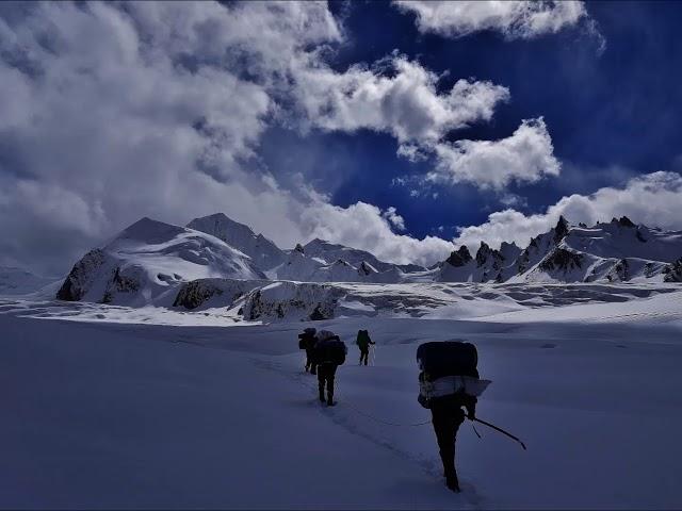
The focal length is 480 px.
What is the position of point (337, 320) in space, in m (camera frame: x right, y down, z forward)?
(-0.44, 7.68, 56.72)

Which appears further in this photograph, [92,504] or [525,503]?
[525,503]

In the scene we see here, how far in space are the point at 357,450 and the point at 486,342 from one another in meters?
24.6

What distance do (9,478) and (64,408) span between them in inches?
122

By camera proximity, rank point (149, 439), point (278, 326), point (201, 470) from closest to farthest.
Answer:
point (201, 470), point (149, 439), point (278, 326)

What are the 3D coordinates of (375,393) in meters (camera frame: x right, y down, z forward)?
(1.03, 4.12, 14.45)

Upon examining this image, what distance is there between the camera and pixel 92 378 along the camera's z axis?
10.2 meters

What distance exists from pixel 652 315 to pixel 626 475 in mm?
43757

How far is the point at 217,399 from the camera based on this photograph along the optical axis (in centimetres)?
1035

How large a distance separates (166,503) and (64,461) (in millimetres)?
1576

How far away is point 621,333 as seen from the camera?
1379 inches

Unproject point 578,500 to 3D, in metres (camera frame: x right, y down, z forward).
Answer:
(2.85, 2.95, 5.81)

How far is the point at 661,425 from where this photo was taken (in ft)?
30.7

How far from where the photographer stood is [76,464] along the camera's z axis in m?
5.31

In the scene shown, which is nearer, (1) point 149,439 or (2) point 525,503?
(2) point 525,503

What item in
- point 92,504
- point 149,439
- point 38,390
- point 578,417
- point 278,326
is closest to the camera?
point 92,504

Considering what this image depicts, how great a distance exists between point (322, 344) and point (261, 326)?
48674 millimetres

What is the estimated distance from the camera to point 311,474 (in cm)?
608

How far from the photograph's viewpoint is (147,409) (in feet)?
27.7

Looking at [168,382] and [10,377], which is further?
[168,382]

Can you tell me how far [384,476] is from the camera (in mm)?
6441

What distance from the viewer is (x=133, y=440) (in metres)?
6.62

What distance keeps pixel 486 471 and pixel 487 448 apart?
4.03ft
